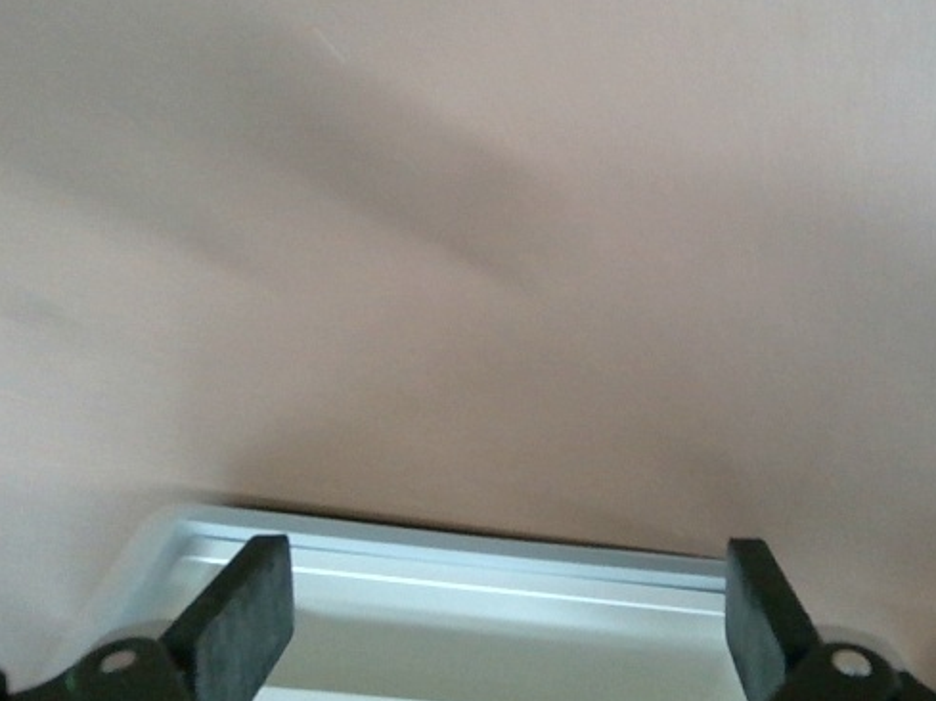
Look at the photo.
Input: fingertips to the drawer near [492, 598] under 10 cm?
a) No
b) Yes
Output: a)
